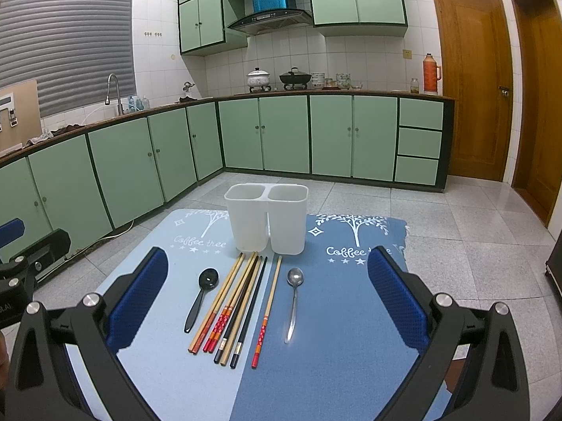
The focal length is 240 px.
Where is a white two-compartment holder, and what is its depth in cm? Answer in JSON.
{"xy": [255, 204], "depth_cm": 42.5}
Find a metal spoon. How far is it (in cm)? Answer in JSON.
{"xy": [294, 275], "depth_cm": 39.4}
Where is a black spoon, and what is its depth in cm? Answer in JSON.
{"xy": [209, 277], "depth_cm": 39.4}
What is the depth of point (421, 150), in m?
1.609
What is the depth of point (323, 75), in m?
1.862
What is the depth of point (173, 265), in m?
0.441
